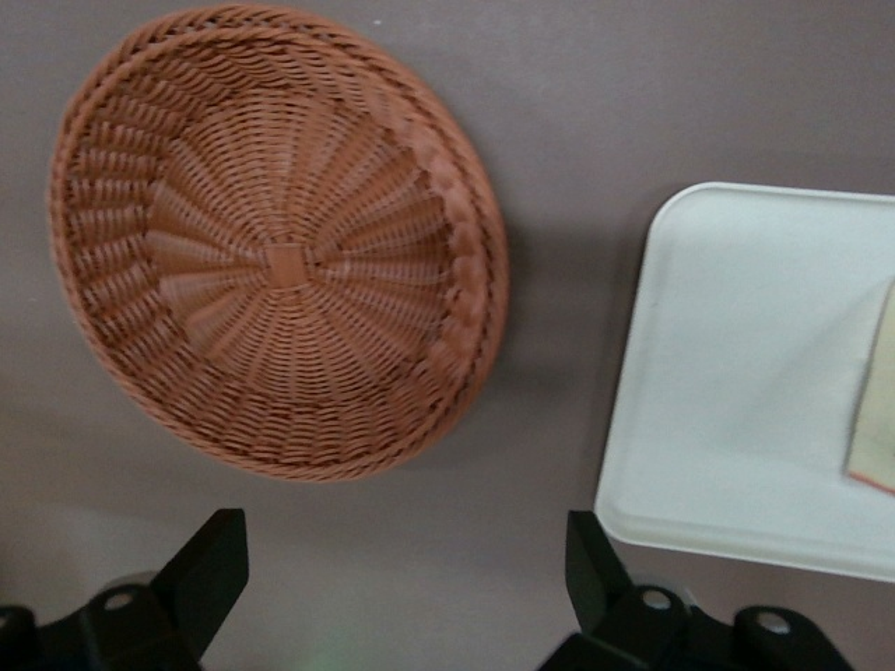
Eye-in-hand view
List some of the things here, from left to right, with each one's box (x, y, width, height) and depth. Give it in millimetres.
brown wicker basket: [49, 6, 459, 475]; 362 mm
white plastic tray: [596, 183, 299, 399]; 347 mm

